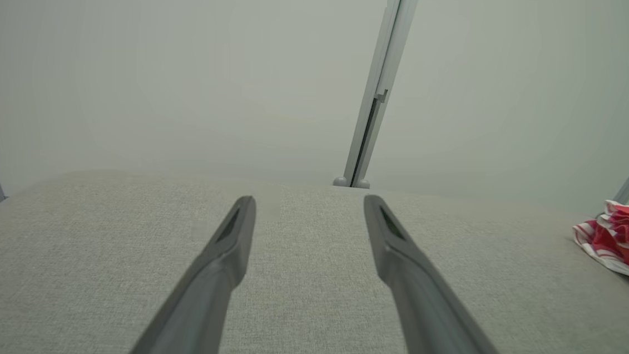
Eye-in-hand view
How much extra depth does the point at (326, 153) have over the point at (331, 265), in millimeters? -> 505
The point at (35, 137) is how far from the camera, in millimeters? -> 658
How big is the depth gap between the point at (247, 121) and the point at (579, 280), in millimeters? -> 388
What's the length of the vector from the point at (35, 137) to the point at (14, 98), in millimeters? -> 99
